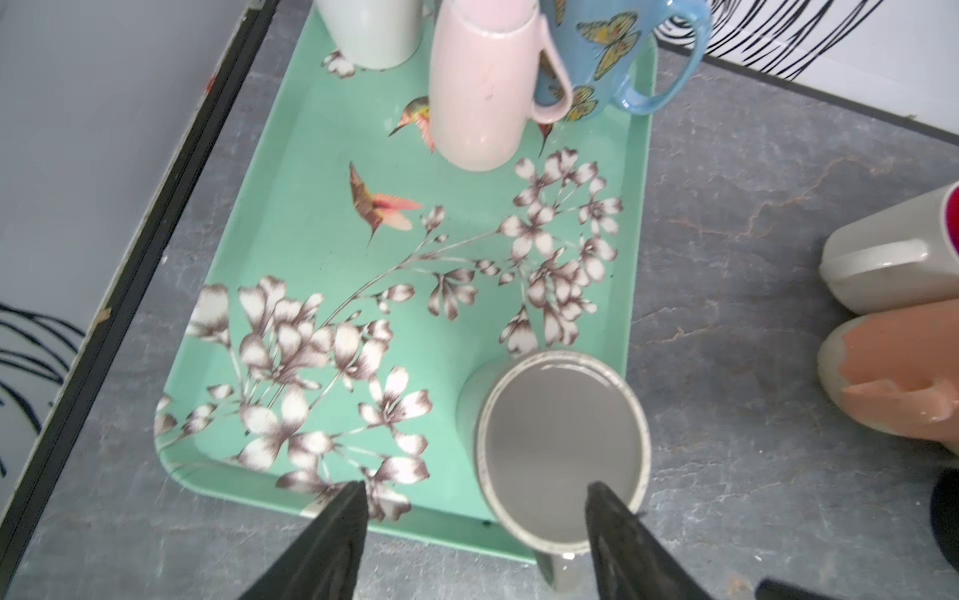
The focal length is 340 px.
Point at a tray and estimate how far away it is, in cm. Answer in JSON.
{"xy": [311, 171], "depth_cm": 27.1}
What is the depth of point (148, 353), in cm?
23.7
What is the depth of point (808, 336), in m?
0.291
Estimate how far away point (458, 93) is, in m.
0.217
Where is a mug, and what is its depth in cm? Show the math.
Position in the image: (563, 441)
Edges: (489, 506), (629, 388)
Size in the image = sqrt((629 - 489)**2 + (506 - 388)**2) = 183 px
Real size ~ 7.5 cm
Depth = focal length * real size / size in the image = 340 * 7.5 / 183 = 13.9 cm
